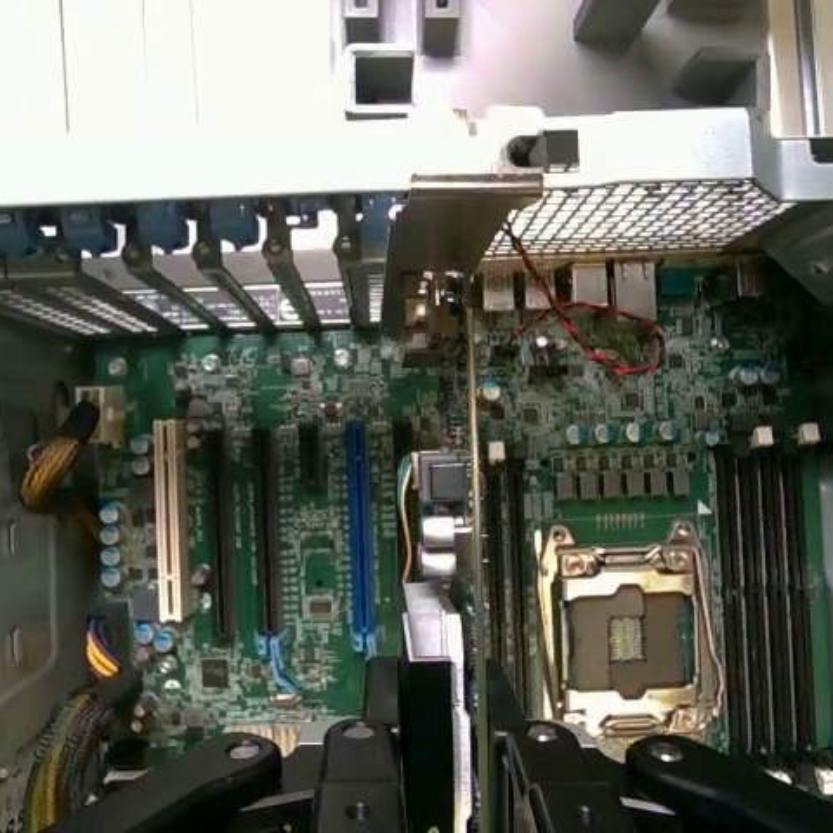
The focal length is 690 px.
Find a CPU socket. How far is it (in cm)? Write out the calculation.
Position in the image: (629, 632)
Opposite edges: (543, 638), (709, 625)
Apparent span = √((709 − 543)² + (638 − 625)²) = 167 px
Physical span ≈ 7.5 cm
Depth = focal length × physical span ÷ apparent span = 690 × 7.5 ÷ 167 = 31.0 cm
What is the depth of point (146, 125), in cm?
32.6
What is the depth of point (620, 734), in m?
0.297
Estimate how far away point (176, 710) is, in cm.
29.9
